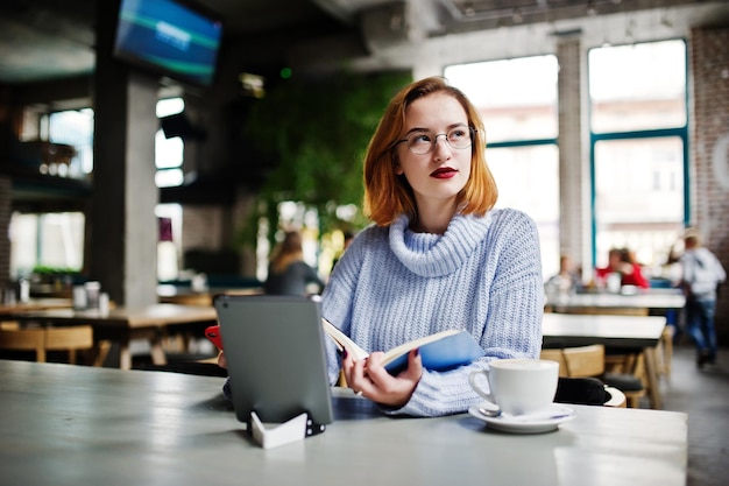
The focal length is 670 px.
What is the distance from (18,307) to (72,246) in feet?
33.7

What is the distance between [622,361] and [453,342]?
3.04 metres

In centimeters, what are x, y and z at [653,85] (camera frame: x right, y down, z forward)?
(401, -218, 934)

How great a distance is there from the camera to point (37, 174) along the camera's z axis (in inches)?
440

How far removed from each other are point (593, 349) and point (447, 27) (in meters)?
7.12

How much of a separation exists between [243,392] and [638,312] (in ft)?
13.5

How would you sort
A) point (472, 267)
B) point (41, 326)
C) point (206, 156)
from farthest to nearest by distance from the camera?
point (206, 156)
point (41, 326)
point (472, 267)

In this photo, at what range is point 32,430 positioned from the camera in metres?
1.06

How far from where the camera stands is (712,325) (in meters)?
7.12

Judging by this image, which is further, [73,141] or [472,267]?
[73,141]

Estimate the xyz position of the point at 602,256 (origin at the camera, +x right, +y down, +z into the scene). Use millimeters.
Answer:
(3350, 197, 9484)

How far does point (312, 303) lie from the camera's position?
3.00 feet

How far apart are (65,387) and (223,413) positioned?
461 mm

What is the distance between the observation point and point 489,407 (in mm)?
1119

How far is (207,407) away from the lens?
1.21 m

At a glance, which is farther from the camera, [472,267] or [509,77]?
[509,77]

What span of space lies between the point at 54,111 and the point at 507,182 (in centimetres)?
898

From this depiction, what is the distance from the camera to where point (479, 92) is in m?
10.2

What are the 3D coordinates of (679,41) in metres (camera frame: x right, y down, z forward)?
(4.27, -2.73, 9.14)

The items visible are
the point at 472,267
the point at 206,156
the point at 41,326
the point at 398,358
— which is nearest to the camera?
the point at 398,358

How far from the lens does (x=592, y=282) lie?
24.7 feet

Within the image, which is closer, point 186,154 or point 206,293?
point 206,293

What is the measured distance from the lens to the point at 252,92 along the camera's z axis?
10414 millimetres
